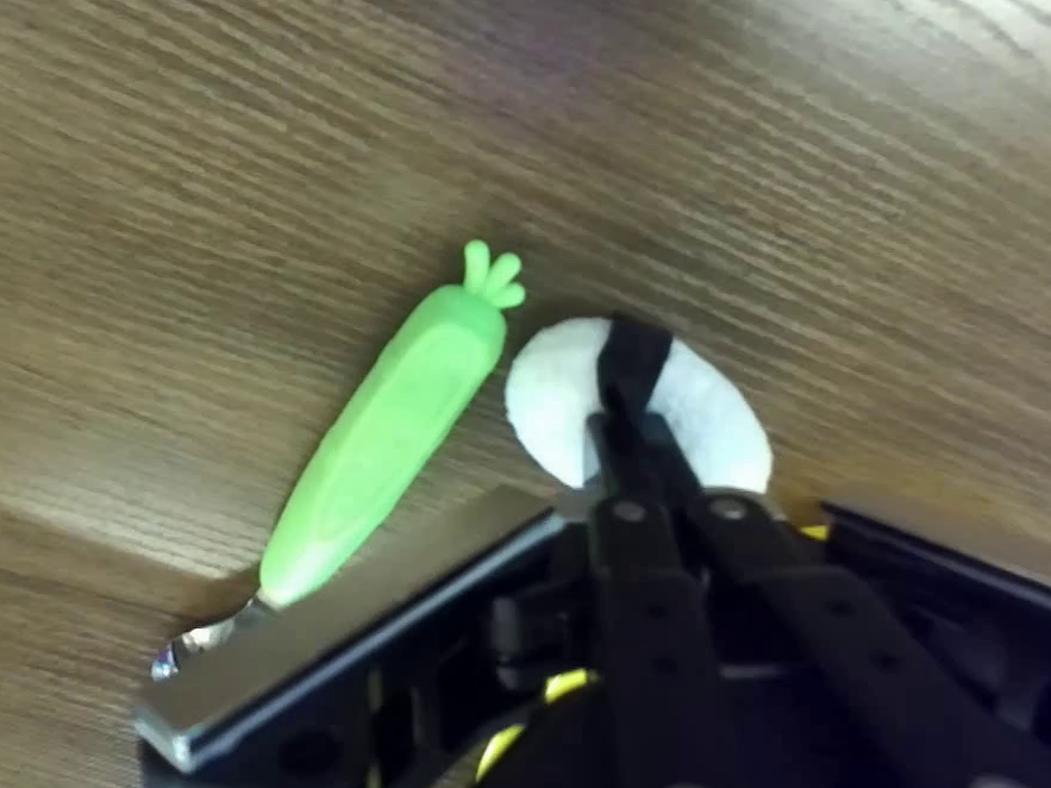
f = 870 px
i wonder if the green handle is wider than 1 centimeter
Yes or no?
yes
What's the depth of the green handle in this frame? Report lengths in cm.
18.5
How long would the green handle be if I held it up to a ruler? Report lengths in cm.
9.6
